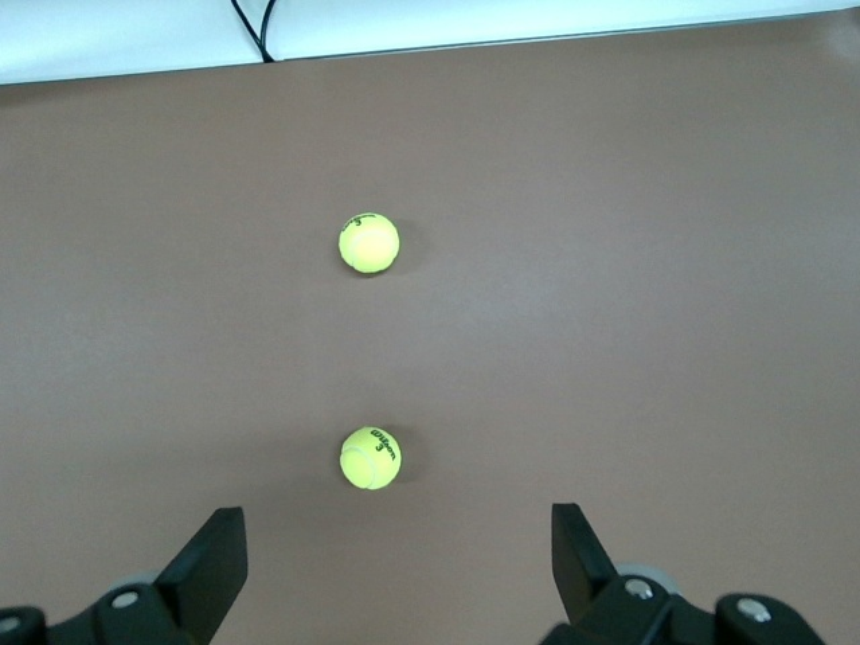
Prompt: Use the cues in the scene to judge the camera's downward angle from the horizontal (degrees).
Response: 88 degrees

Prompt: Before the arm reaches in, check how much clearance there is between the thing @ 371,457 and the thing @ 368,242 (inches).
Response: 6.8 in

